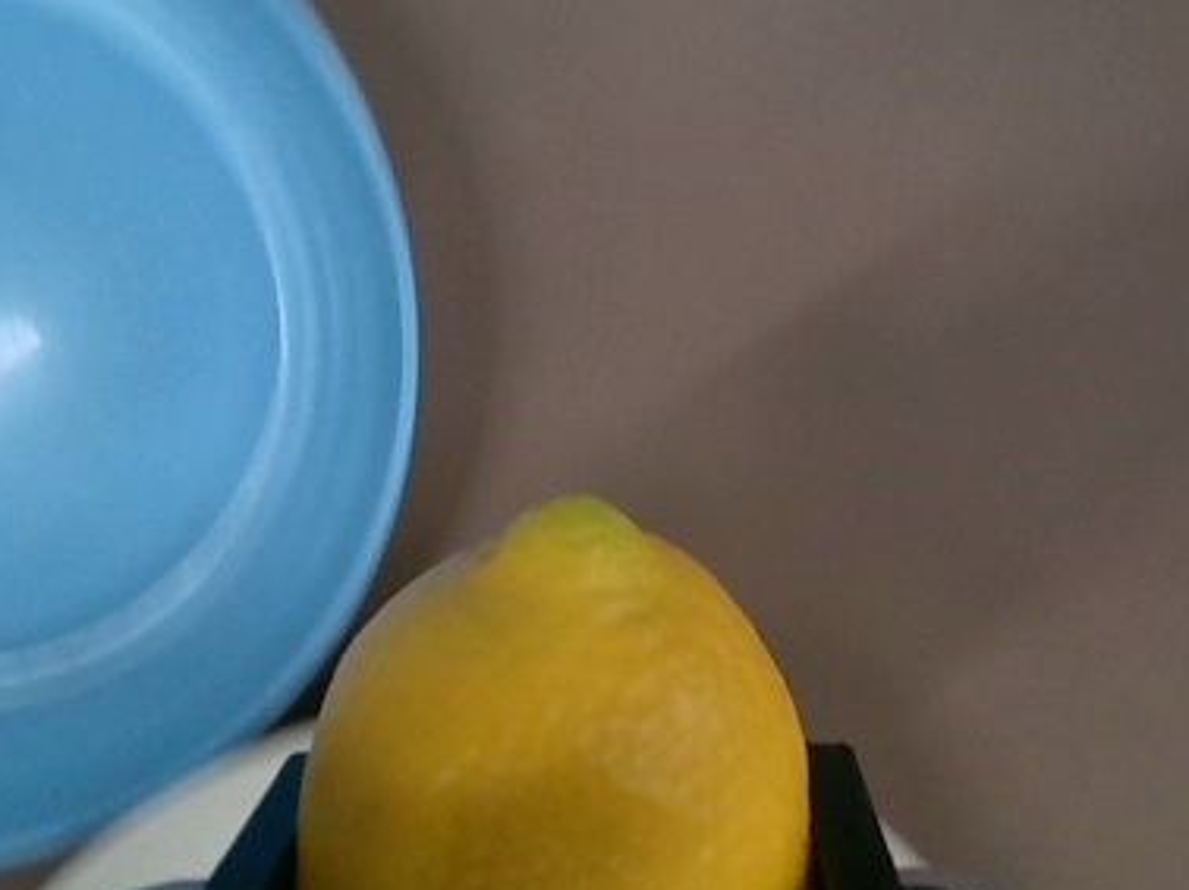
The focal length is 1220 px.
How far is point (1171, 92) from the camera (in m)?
0.25
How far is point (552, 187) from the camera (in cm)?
24.5
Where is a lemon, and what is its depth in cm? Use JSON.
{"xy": [555, 800], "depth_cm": 11.5}
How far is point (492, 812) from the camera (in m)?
0.12
